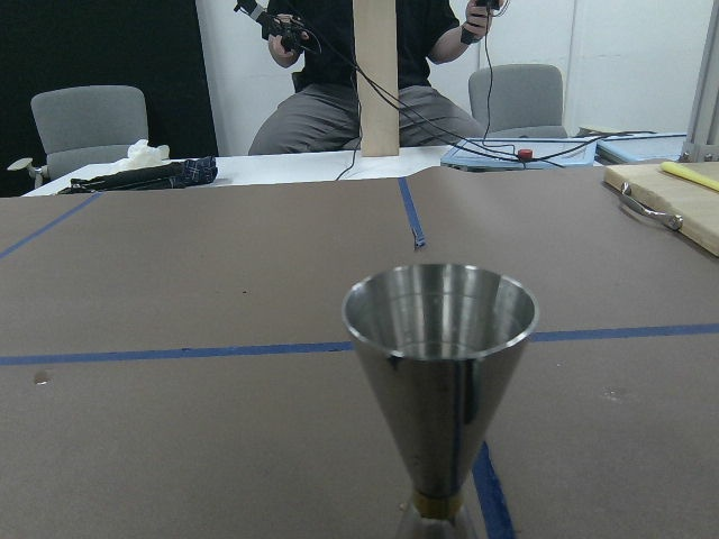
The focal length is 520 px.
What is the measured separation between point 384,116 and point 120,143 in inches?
59.42

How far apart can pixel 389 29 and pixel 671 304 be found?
1006 mm

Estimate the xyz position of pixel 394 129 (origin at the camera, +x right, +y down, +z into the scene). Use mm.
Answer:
(83, -341, 1247)

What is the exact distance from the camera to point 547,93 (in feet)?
6.926

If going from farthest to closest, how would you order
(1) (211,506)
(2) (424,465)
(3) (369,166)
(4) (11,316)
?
(3) (369,166), (4) (11,316), (1) (211,506), (2) (424,465)

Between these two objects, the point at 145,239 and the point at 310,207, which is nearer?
the point at 145,239

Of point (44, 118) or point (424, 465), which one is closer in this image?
point (424, 465)

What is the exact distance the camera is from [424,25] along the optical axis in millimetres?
1572

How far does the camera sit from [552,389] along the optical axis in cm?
27.9

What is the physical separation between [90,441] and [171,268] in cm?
21.1

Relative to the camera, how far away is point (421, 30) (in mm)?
1574

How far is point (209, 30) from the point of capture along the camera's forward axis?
2.280m

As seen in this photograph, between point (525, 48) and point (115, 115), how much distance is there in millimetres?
1836

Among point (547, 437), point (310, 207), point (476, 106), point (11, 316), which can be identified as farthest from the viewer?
point (476, 106)

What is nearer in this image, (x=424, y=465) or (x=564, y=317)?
(x=424, y=465)

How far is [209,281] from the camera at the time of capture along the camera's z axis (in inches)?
16.80

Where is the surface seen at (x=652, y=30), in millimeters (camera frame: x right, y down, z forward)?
(1330, -1101, 2367)

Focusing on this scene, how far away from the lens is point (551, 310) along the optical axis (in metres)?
0.354

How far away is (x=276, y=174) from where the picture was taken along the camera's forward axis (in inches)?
45.71

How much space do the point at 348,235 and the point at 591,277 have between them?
21.8cm

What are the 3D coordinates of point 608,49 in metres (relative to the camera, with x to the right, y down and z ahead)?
(1.141, -1.024, 2.396)

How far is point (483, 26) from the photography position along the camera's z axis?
4.287 ft

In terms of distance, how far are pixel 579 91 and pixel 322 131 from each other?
1.589m
